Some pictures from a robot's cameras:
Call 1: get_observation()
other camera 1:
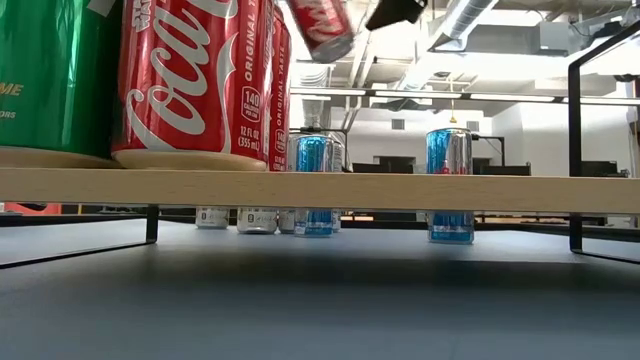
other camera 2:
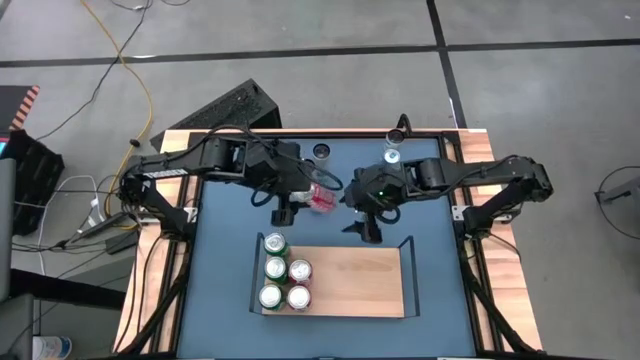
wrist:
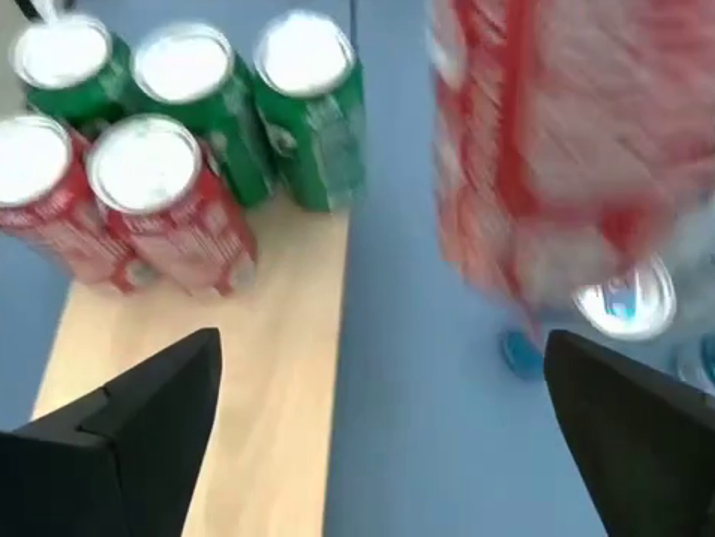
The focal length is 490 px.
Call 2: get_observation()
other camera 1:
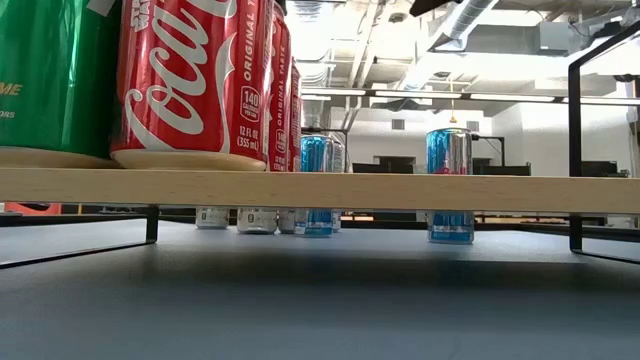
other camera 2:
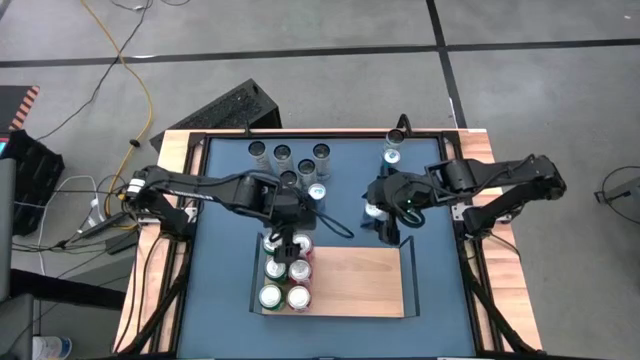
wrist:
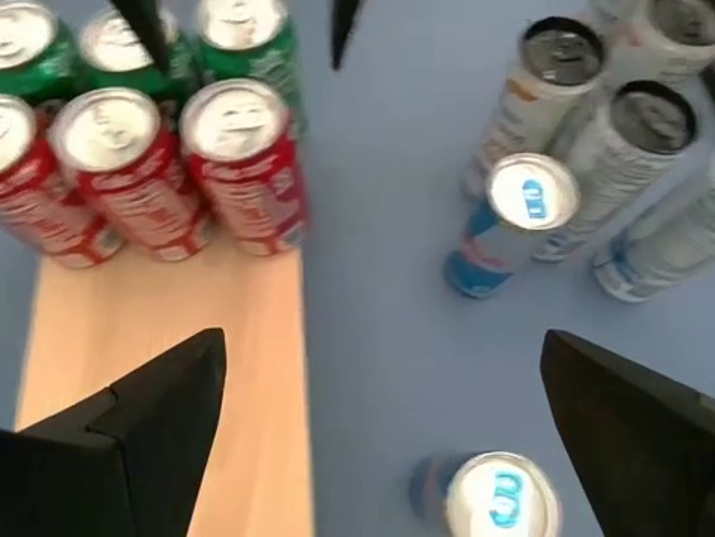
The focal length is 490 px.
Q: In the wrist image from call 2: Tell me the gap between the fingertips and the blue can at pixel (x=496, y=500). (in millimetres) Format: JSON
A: {"estimate_mm": 164}
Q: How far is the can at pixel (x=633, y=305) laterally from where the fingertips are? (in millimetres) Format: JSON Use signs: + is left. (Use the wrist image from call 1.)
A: {"left_mm": -131}
